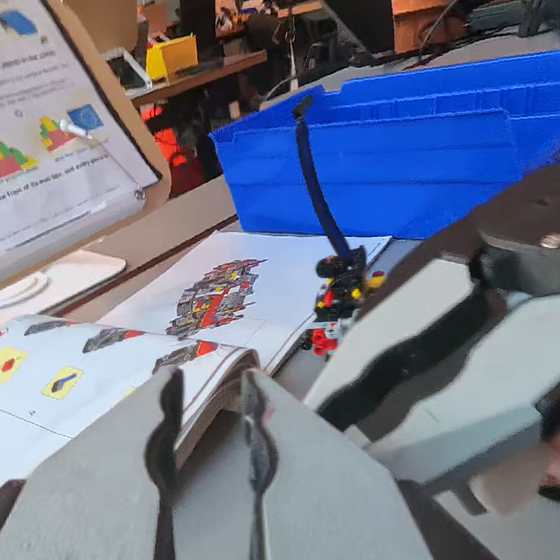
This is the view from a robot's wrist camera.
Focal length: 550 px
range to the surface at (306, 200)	22.6 inches.
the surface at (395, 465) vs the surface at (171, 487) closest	The surface at (395, 465).
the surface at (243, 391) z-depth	4.8 inches.
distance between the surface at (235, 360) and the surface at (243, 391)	7.8 inches.
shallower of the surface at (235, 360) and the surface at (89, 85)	The surface at (235, 360).
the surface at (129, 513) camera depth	3.1 inches.
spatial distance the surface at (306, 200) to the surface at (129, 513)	20.0 inches.
